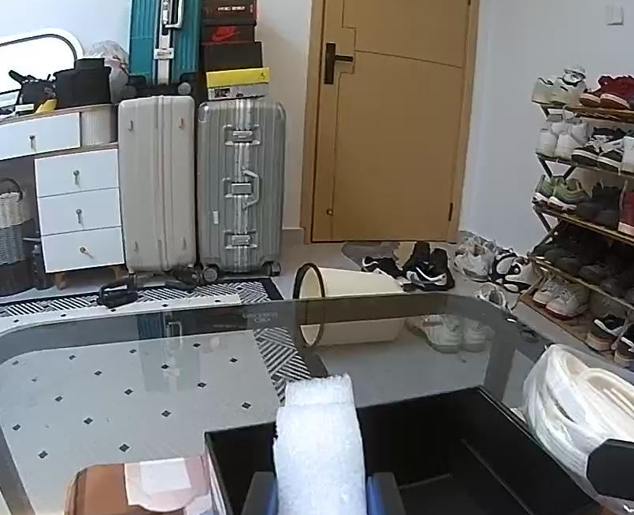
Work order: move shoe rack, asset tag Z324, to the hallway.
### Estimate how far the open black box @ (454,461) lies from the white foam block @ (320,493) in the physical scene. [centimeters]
21.2

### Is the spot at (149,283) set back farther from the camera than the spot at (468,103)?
Nope

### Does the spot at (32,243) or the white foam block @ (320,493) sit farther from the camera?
spot at (32,243)

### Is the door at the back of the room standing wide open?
No, it's closed

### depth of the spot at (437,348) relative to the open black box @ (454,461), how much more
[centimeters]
25.3

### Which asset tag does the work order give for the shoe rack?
The work order gives the shoe rack's asset tag as Z324.

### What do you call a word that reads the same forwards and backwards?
A palindrome

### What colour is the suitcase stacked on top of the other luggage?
Teal

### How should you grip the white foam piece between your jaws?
Gently, so it isn't crushed

